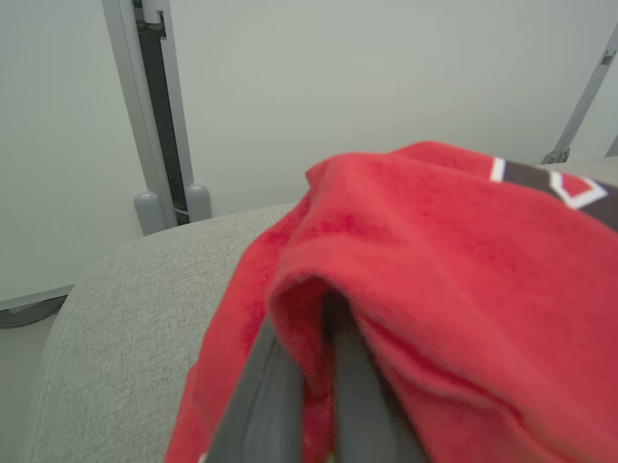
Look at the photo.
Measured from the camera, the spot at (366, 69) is 55.0 cm away.
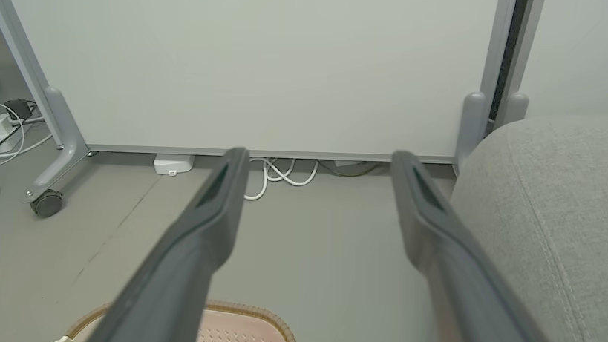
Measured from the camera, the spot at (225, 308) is 46.8 cm away.
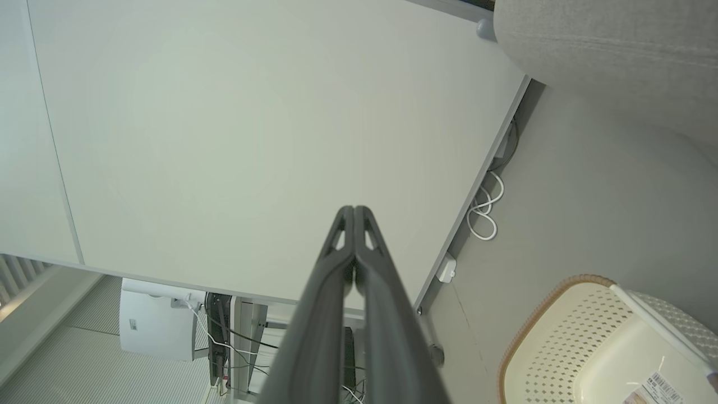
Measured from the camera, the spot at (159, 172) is 73.9 cm away.
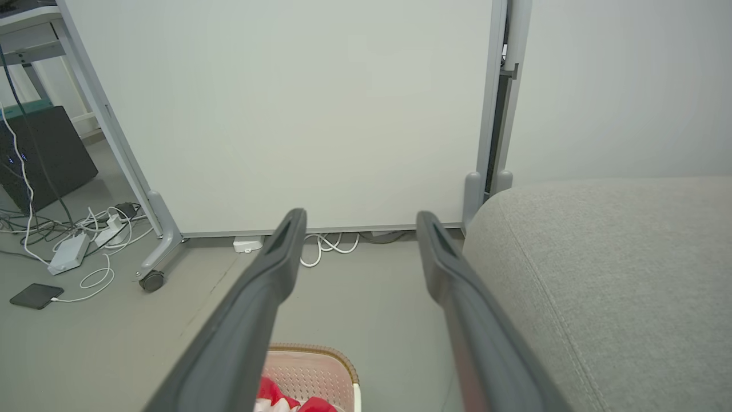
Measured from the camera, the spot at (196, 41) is 62.0 cm away.
